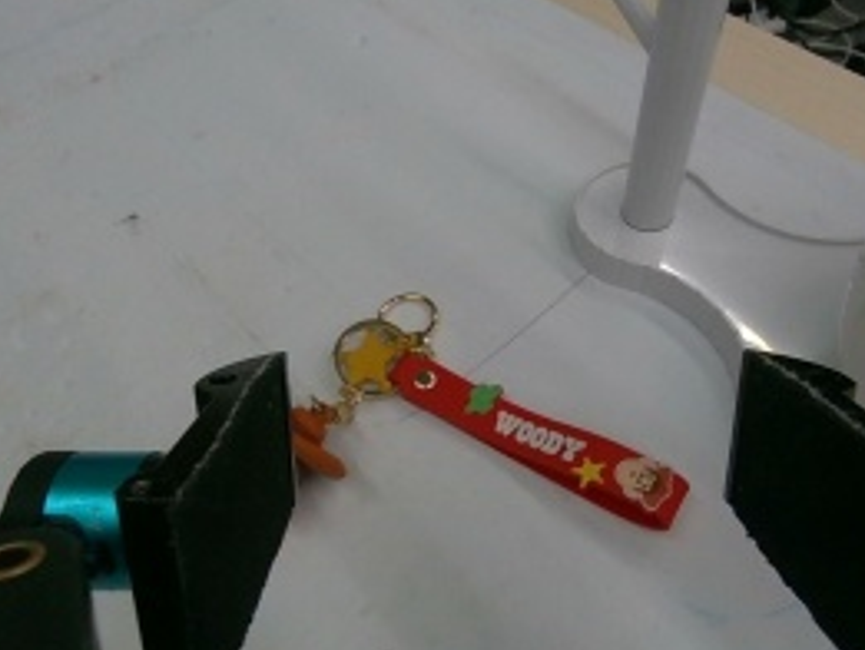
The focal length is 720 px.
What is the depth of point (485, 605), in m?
0.21
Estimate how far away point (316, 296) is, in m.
0.28
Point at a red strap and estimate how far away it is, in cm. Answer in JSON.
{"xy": [631, 482], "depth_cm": 22.2}
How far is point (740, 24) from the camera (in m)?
0.39
